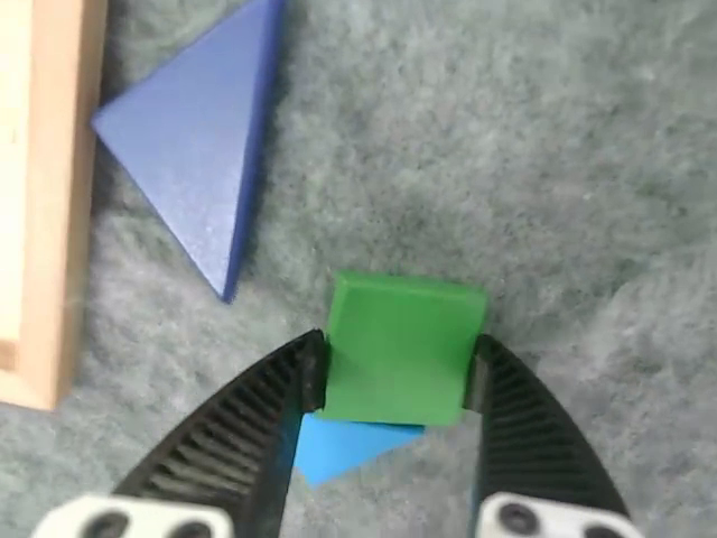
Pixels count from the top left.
Q: What distance separates the spot at pixel (x=501, y=507) from the camera? (Unit: millimeters) Digits only.
A: 73
Q: Report the depth value at the spot at pixel (x=515, y=476). (Unit: millimeters) Digits only.
A: 82
Q: The green square at pixel (x=401, y=342) is how far from the camera? (Unit: millimeters) Digits only.
A: 115
Q: Are the camera and the spot at pixel (x=45, y=146) separated by more than 69 mm? Reply YES or NO.
A: YES.
Q: What is the distance between the camera and the spot at pixel (x=368, y=290)? (Unit: millimeters) Digits only.
A: 110
Q: Find the depth of the spot at pixel (x=179, y=275). (Unit: millimeters) Digits only.
A: 122
Q: Estimate the distance from the camera to the spot at pixel (x=376, y=26). (Unit: millimeters) Digits only.
A: 100
Q: Looking at this photo, what's the depth of the spot at pixel (x=359, y=286)? (Unit: millimeters) Digits only.
A: 110
